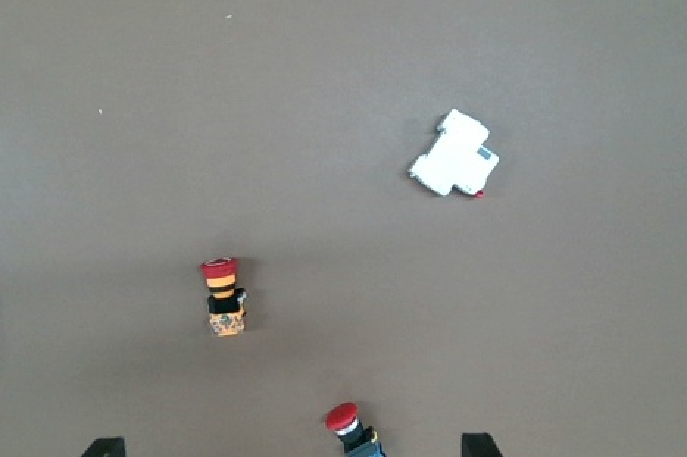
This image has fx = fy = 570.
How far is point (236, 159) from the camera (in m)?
0.60
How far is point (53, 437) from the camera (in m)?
0.64
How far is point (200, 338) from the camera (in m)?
0.62
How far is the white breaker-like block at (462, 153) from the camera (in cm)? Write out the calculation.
Physical size: about 7.6 cm
Opposite edges: (437, 192), (481, 125)
Size in pixels = sqrt((481 - 437)^2 + (192 - 125)^2) = 80 px
Distance = focal length * physical size / size in pixels = 570 * 7.6 / 80 = 54.1 cm
